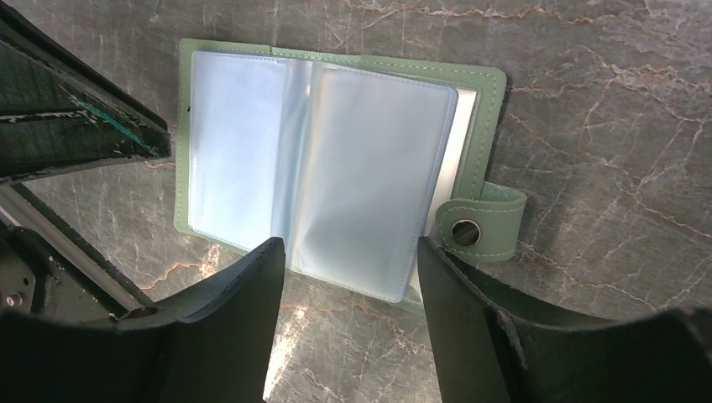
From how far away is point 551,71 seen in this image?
128mm

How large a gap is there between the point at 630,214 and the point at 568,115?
4.1 centimetres

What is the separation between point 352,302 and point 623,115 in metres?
0.132

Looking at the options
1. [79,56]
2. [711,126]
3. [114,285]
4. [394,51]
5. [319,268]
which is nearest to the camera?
[711,126]

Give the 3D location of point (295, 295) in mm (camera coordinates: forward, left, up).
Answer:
(188, 31, -48)

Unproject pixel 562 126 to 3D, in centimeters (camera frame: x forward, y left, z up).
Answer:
(12.9, -7.5, 2.7)

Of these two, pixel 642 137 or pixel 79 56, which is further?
pixel 79 56

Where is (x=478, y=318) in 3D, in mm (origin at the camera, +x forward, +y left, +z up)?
(79, -27, -25)

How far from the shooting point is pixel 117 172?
0.751 feet

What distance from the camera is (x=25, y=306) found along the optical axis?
0.279 meters

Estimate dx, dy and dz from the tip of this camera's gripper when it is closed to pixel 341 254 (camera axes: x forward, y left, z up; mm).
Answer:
(14, 5, -6)

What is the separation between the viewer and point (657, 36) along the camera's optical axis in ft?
0.376

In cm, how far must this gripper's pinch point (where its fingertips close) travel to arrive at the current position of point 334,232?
1.5

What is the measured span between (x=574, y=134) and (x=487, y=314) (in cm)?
8.8

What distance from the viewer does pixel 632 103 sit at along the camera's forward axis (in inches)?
4.72

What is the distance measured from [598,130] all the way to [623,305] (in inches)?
2.51

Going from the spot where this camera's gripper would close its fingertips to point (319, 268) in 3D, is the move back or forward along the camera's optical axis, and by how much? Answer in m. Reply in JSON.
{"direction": "forward", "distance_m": 0.019}

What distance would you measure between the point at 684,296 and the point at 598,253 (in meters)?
0.029

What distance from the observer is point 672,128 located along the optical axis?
0.384ft

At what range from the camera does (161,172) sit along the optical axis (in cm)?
21.3

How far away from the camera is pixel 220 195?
188 millimetres

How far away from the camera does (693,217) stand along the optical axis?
119 mm

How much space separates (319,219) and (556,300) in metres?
0.101

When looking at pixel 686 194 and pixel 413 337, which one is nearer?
pixel 686 194

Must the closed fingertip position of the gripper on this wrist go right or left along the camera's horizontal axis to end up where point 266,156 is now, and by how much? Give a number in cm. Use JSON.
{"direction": "left", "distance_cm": 4.0}

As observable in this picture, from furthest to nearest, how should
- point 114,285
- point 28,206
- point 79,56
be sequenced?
1. point 28,206
2. point 114,285
3. point 79,56
